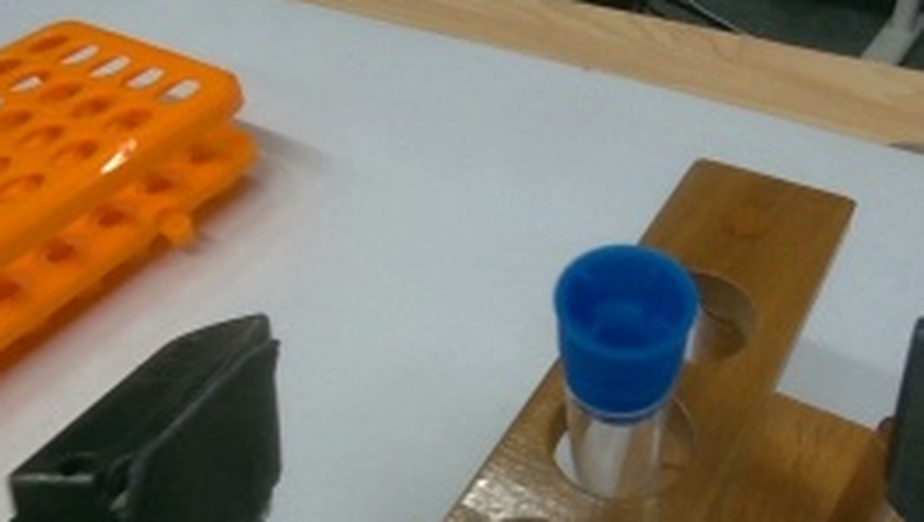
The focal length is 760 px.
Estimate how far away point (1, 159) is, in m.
0.268
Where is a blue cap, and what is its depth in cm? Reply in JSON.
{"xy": [624, 292], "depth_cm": 9.0}
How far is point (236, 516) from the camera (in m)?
0.078
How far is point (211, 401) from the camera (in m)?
0.072
